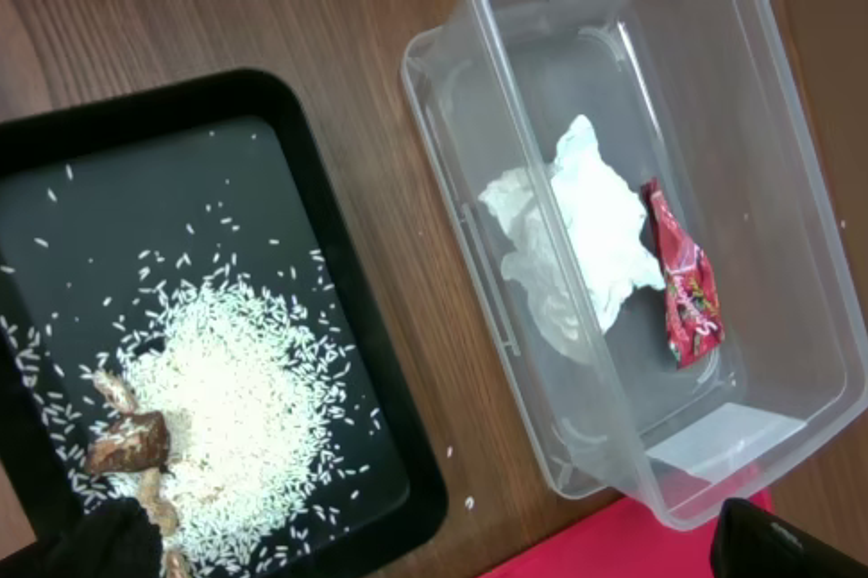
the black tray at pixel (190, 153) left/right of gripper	left
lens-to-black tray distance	32.0 centimeters
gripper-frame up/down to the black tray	up 1.6 centimeters
